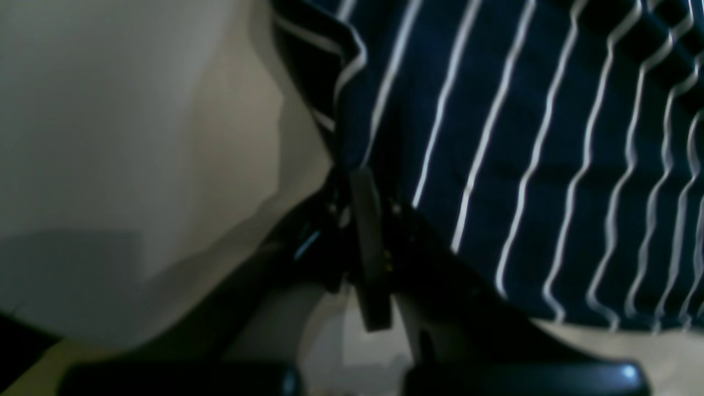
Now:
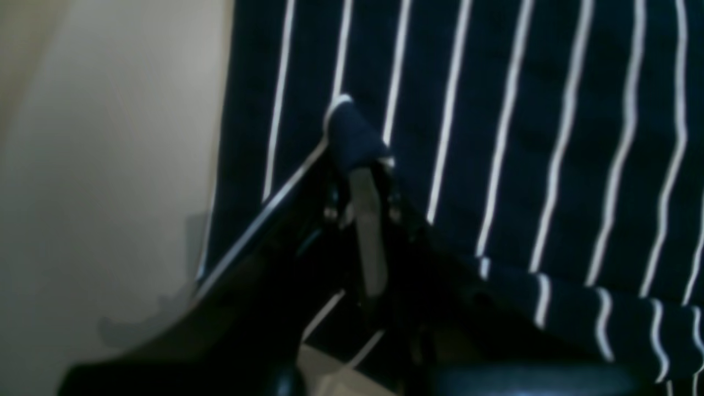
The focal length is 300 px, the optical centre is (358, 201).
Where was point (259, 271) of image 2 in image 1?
on the gripper
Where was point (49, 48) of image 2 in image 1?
out of view
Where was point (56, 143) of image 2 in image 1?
out of view
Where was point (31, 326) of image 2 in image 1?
out of view
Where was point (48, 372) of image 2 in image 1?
out of view
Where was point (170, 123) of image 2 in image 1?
out of view
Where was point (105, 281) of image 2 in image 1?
out of view
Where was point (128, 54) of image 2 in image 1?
out of view
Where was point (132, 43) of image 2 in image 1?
out of view
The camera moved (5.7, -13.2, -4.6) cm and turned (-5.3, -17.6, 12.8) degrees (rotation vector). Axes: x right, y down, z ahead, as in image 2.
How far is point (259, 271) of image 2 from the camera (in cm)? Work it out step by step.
In image 1: it moves with the camera, so can't triangulate
Estimated depth ≈ 6.6 cm
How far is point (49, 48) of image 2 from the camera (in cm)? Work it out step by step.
In image 1: out of view, so can't triangulate
Estimated depth ≈ 15.0 cm
